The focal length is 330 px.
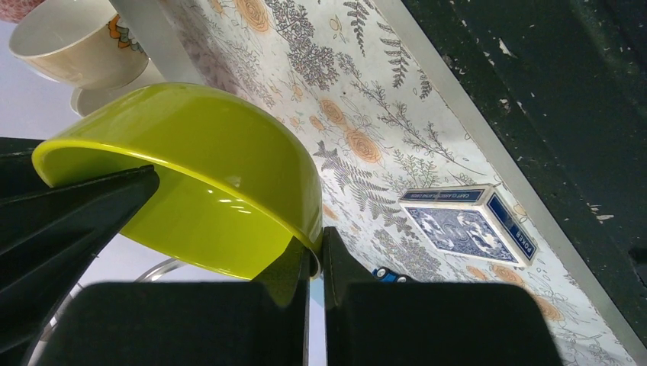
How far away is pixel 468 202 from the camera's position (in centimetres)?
22.4

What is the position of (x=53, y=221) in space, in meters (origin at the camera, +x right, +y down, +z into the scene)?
(-0.095, 0.012, 0.113)

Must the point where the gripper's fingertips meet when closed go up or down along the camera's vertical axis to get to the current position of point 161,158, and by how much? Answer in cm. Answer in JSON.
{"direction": "up", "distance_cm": 2.6}

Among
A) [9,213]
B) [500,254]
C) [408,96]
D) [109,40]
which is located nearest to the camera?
[9,213]

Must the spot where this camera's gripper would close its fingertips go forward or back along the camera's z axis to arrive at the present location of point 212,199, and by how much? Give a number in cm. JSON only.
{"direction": "forward", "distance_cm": 3.6}

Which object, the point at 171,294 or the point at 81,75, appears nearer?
the point at 171,294

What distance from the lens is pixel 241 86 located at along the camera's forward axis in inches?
15.34

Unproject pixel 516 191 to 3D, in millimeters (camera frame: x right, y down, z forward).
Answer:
(125, 3, 213)

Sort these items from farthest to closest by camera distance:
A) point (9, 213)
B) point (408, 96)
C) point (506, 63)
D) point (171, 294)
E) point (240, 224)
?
point (408, 96), point (240, 224), point (506, 63), point (9, 213), point (171, 294)

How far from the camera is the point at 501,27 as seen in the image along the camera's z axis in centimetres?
14.1

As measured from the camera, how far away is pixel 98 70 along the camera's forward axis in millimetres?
281

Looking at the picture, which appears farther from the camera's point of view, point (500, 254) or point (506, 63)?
point (500, 254)

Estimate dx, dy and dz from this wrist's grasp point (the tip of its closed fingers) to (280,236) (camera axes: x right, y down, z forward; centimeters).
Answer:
(-2.1, 0.8, 2.4)

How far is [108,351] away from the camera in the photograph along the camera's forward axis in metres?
0.030

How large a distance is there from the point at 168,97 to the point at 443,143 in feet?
0.578

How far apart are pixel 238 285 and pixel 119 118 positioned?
87 mm

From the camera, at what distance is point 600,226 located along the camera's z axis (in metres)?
0.183

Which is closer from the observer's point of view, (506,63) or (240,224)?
(506,63)

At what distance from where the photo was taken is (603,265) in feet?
0.706

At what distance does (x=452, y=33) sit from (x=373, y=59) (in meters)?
0.057

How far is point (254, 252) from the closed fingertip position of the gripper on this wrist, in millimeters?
49

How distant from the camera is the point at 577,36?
125 millimetres

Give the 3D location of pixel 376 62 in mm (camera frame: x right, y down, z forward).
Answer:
(33, -80, 211)

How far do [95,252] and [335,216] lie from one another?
1.277 feet

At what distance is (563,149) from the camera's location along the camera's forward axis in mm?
163

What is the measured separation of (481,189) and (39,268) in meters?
0.238

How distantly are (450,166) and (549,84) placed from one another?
9.6 centimetres
